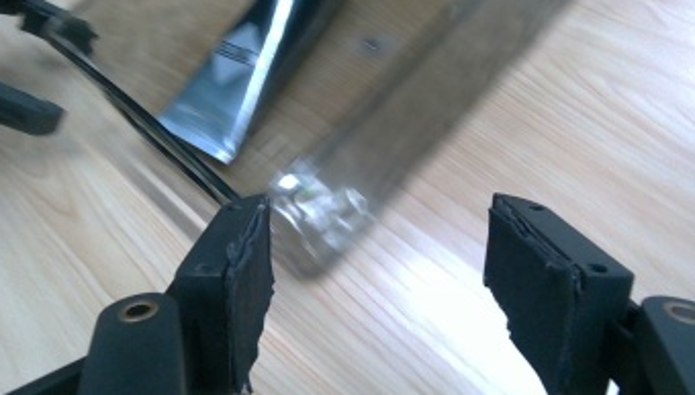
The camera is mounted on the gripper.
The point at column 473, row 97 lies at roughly 9.1 inches from the camera.
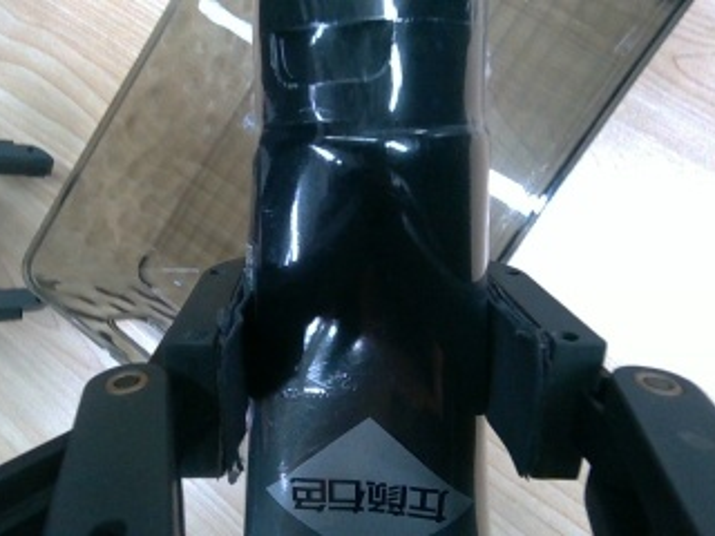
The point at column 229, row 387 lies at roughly 2.9 inches from the camera.
